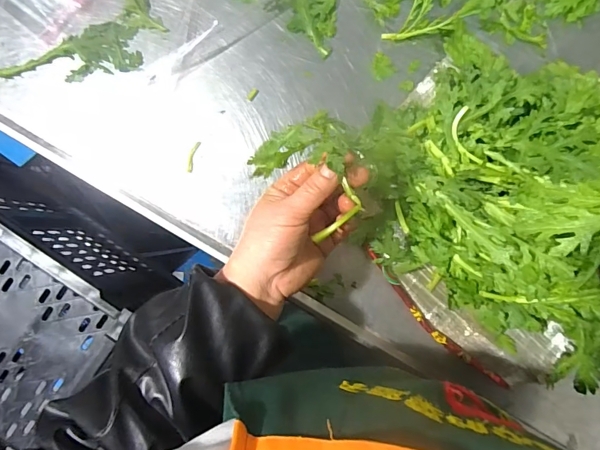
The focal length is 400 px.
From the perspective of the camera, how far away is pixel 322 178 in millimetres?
305

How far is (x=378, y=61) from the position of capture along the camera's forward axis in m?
0.43

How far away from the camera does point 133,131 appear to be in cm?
42.4

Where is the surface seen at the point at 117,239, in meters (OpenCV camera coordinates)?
(-0.274, 0.021, 0.591)

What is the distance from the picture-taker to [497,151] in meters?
0.35

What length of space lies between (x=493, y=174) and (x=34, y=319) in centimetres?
66.5

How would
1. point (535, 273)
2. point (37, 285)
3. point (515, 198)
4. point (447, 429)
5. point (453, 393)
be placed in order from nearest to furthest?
1. point (447, 429)
2. point (453, 393)
3. point (535, 273)
4. point (515, 198)
5. point (37, 285)

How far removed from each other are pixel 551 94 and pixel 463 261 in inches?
6.94

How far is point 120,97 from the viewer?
42.5cm

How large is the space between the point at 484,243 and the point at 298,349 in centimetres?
33.5

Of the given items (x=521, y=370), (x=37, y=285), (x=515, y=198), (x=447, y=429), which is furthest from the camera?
(x=37, y=285)

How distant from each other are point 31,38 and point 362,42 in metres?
0.36

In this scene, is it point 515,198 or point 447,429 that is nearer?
point 447,429

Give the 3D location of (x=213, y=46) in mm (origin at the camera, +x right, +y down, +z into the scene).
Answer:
(-94, -193, 426)

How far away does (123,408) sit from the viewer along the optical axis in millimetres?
269

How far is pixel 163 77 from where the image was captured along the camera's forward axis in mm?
423

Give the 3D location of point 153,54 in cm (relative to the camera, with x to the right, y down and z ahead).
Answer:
(-15.9, -18.4, 42.3)

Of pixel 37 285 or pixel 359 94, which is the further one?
pixel 37 285

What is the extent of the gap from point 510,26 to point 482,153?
17.0 centimetres

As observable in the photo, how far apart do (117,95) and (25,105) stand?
0.322 feet

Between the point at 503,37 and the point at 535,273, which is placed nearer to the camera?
the point at 535,273

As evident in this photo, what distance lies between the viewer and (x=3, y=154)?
61.3 cm

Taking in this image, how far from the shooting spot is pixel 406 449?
0.625 feet
